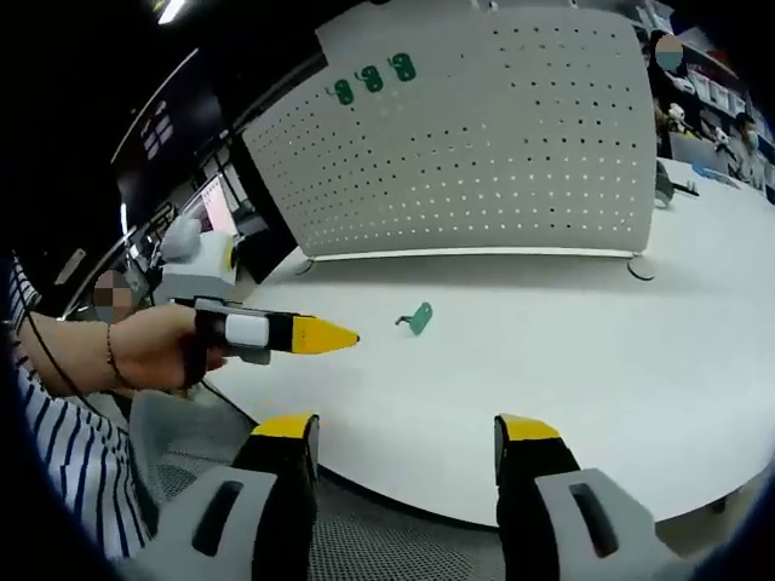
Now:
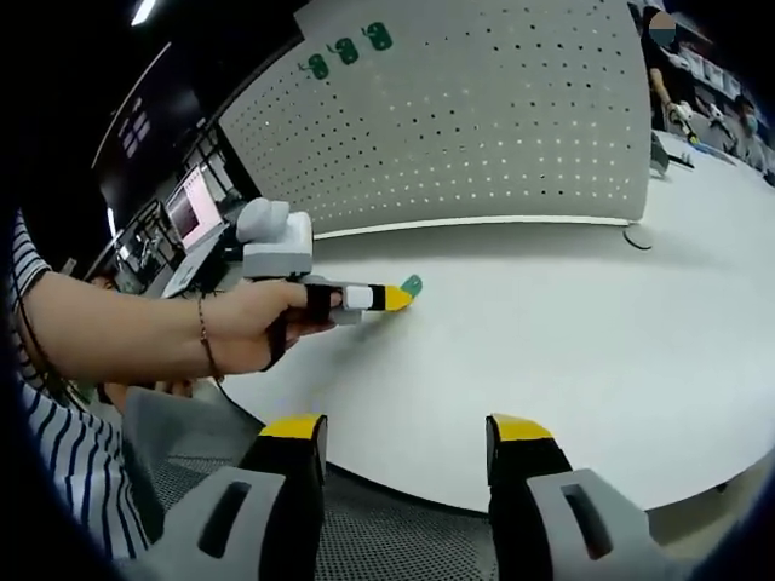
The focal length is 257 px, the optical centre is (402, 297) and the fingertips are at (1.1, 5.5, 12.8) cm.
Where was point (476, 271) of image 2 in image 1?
[485, 300]
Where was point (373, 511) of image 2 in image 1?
[374, 521]
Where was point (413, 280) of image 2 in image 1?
[425, 307]
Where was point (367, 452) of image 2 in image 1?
[370, 464]
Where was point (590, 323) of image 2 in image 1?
[591, 351]
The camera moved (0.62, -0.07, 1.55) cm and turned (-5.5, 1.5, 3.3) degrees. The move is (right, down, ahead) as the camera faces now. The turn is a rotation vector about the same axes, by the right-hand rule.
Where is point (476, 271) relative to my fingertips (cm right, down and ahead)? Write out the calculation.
In image 1: (485, 300)
Lens distortion: small
Corrected for the turn = (485, 300) rotated by (5.5, -1.5, -3.3) degrees = (477, 271)
Shift in x = 477 - 476 = 1 px, too small to triangulate
Depth by eye ≈ 31.3 cm
Right of the camera ≈ 9.3 cm
Down from the camera ≈ -3.2 cm
From the fingertips = (right, down, depth) - fingertips = (9.3, -3.2, 31.3) - (1.1, 5.5, 12.8) = (8.2, -8.7, 18.5) cm
Between the fingers? no
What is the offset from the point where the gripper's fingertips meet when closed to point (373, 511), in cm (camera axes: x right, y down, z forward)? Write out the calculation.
In image 1: (374, 521)
Lens distortion: too large to triangulate
Depth by eye ≈ 16.7 cm
Right of the camera ≈ -2.6 cm
Down from the camera ≈ 19.0 cm
From the fingertips = (right, down, depth) - fingertips = (-2.6, 19.0, 16.7) - (1.1, 5.5, 12.8) = (-3.7, 13.5, 3.9) cm
Between the fingers? no
